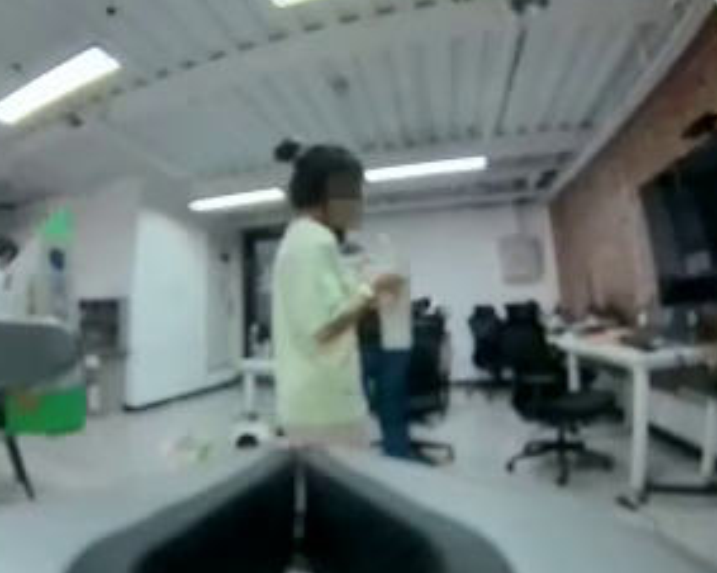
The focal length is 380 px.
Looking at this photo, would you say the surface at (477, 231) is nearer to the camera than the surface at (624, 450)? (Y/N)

N.

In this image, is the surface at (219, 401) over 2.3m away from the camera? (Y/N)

Y.

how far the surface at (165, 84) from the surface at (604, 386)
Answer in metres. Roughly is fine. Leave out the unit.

4.3

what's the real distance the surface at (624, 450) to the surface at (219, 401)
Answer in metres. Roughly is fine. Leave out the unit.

4.0

